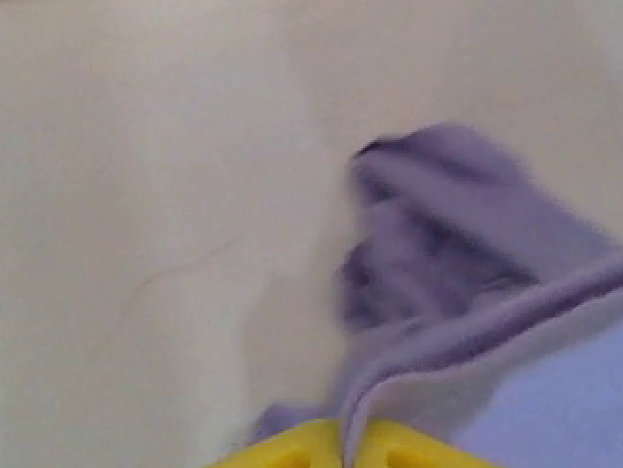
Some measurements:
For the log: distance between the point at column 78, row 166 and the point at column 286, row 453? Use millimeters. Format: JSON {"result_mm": 471}
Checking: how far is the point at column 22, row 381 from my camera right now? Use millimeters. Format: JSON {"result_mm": 435}
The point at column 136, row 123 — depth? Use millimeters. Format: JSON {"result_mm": 550}
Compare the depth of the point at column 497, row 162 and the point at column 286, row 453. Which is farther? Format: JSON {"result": "point at column 497, row 162"}
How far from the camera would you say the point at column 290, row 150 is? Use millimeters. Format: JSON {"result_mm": 551}
